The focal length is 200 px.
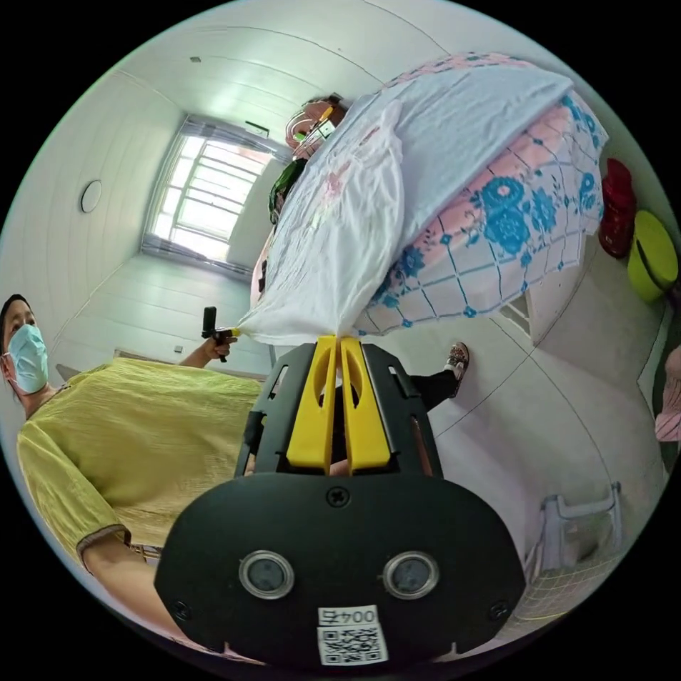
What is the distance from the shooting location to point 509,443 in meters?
0.641

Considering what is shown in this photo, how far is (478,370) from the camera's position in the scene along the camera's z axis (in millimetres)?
876

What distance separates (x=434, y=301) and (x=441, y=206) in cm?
12.5

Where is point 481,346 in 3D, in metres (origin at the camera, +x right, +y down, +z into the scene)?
(0.732, 0.025, 0.887)

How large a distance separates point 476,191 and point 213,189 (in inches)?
181.67

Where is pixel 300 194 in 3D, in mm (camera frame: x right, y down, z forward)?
(-214, -777, 890)

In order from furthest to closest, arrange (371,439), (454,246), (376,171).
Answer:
(376,171) > (454,246) > (371,439)

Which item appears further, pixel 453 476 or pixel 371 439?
pixel 453 476

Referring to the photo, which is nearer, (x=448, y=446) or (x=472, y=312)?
(x=472, y=312)

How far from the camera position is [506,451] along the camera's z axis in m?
0.635

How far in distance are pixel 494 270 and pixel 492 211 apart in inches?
2.67

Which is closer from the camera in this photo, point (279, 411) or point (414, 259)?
point (279, 411)

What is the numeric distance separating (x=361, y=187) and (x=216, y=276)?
4.442 m

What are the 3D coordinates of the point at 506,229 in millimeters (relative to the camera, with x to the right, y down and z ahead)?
(173, -119, 146)

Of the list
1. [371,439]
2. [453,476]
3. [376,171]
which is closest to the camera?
[371,439]

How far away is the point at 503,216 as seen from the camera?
0.475 ft

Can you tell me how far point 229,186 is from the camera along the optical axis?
287.6cm

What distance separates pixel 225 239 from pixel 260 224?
0.812 meters

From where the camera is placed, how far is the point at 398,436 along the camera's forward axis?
0.064 m

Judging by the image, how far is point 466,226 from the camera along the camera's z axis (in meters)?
0.178

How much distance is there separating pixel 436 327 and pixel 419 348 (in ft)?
0.555

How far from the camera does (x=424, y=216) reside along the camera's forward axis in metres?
0.219

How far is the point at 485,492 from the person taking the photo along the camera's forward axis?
2.090ft
